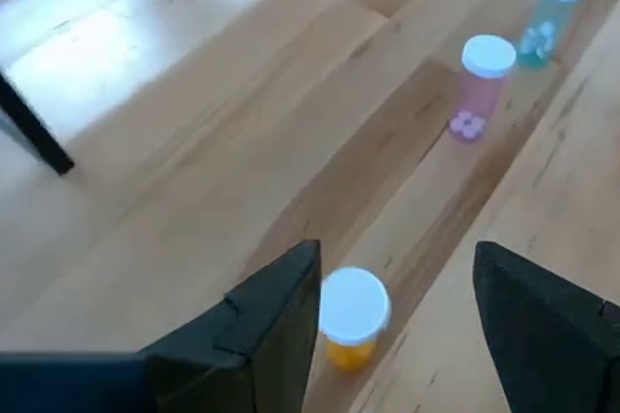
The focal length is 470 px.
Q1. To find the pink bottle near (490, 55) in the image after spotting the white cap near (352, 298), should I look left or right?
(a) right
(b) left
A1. a

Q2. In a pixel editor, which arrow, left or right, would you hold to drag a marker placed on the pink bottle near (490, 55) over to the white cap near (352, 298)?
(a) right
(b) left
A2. b

